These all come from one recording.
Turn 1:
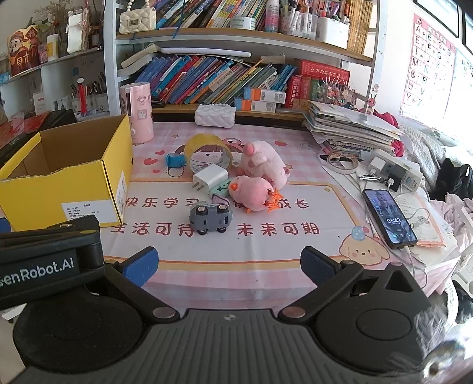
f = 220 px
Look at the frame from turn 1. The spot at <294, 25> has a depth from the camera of fifty-two centimetres.
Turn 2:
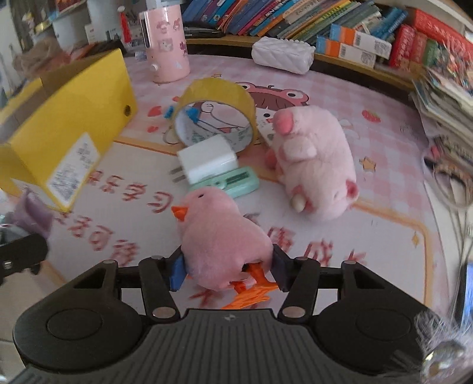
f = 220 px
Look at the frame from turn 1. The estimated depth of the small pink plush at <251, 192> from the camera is thirty-four centimetres.
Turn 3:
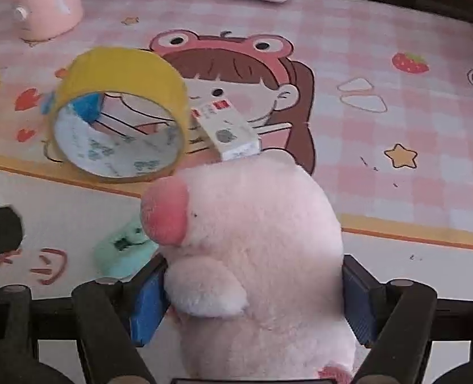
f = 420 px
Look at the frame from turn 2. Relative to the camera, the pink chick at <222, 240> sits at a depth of eleven centimetres.
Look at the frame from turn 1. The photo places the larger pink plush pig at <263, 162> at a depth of forty centimetres.
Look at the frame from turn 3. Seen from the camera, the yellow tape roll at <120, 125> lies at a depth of thirty-two centimetres.
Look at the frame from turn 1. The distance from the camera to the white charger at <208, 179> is thirty-nine centimetres.
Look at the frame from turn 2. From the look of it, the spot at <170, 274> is ten centimetres from the camera.
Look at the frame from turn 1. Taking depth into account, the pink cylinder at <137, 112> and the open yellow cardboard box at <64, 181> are thirty-three centimetres apart.
